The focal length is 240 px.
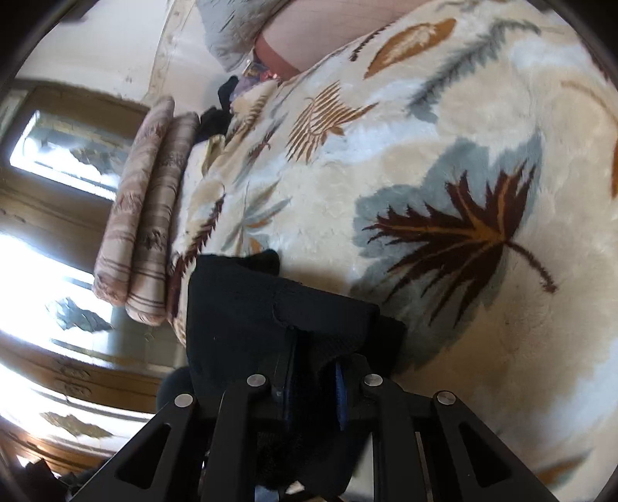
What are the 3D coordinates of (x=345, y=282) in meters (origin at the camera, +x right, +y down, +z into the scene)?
(0.024, 0.007, 0.160)

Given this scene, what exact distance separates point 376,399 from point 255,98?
28.95 inches

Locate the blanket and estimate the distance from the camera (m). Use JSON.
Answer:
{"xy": [425, 154], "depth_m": 0.136}

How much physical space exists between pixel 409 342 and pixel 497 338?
0.05 meters

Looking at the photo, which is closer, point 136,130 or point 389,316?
point 389,316

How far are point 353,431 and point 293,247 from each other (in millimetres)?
171

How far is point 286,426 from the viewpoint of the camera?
66 millimetres

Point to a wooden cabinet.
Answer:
(58,185)

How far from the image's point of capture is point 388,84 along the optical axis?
7.16 inches

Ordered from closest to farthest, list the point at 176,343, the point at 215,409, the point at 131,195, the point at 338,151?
the point at 215,409 → the point at 338,151 → the point at 131,195 → the point at 176,343

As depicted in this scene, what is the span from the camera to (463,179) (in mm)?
112

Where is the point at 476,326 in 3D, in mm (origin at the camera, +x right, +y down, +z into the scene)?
(79, 26, 91)

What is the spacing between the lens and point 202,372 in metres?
0.18

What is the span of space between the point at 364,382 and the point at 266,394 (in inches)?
1.44

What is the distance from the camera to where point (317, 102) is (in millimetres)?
283

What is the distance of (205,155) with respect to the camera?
58.8 cm

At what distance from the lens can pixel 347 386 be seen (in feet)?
0.26

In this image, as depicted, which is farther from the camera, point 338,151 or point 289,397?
point 338,151

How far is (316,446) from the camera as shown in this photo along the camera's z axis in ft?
0.33
